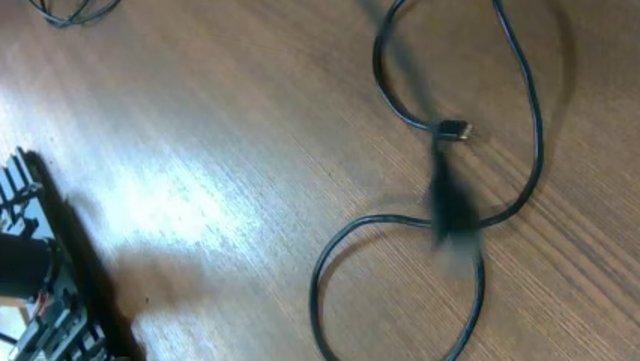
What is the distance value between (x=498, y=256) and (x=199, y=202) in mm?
292

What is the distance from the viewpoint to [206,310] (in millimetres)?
441

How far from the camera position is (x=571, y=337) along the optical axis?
0.904 ft

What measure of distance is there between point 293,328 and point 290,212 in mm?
96

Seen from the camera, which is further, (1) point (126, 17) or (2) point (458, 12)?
(1) point (126, 17)

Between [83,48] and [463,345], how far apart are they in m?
0.616

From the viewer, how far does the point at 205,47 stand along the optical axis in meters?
0.549

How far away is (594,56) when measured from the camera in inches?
12.55

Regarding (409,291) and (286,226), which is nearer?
(409,291)

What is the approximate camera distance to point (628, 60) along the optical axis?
305mm

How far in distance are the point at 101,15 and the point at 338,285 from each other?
520 mm

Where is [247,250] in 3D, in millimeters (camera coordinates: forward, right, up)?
(435, -62, -62)

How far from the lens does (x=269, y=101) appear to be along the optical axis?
473 mm

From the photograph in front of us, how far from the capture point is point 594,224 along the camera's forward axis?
287mm

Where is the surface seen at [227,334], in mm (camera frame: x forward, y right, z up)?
(420, -77, -132)

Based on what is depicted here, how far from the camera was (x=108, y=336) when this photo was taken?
479 millimetres

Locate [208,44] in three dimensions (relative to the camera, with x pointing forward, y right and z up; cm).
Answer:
(54.9, -11.7, 14.4)

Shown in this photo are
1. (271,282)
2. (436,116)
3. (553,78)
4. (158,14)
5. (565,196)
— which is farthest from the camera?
(158,14)

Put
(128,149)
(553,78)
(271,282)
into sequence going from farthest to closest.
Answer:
(128,149), (271,282), (553,78)

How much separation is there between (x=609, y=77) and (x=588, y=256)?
0.401 ft

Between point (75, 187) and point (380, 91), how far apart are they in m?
0.396

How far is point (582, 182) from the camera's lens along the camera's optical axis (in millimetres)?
299

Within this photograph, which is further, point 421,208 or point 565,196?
point 421,208
